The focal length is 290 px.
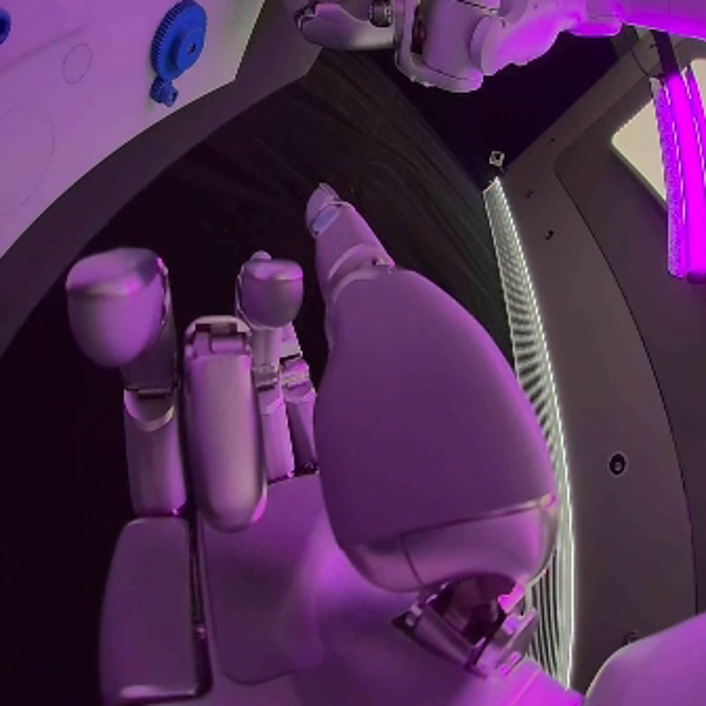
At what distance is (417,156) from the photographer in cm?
192.4

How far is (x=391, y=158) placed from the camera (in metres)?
1.62

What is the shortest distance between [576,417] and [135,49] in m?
1.84

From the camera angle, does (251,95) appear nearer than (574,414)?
Yes

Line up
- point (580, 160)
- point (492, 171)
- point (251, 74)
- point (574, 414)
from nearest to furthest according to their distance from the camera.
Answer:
point (251, 74), point (574, 414), point (580, 160), point (492, 171)

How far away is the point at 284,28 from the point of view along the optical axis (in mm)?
320

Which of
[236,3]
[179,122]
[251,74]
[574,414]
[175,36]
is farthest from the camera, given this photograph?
[574,414]

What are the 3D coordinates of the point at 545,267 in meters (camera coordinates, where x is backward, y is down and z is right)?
(-1.801, -0.465, 1.440)

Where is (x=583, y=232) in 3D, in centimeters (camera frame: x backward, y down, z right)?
(-156.5, -62.9, 165.7)

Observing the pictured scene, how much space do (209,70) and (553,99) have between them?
11.133 feet

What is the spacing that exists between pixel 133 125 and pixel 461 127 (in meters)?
3.20

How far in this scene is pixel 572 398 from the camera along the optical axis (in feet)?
4.32

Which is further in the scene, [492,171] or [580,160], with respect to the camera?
[492,171]

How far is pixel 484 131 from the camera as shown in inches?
96.65

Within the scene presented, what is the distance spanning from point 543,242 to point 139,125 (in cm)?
248.4

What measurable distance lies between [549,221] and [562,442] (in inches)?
57.50

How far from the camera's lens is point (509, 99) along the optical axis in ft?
7.19

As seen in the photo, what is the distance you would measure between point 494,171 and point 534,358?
1993 mm

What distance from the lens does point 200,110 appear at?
0.937 feet

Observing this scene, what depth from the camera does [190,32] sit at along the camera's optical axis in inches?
5.63

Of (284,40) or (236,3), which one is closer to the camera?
(236,3)

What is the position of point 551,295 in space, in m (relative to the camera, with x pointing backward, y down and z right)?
(-1.672, -0.279, 1.373)

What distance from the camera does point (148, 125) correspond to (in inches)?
7.75
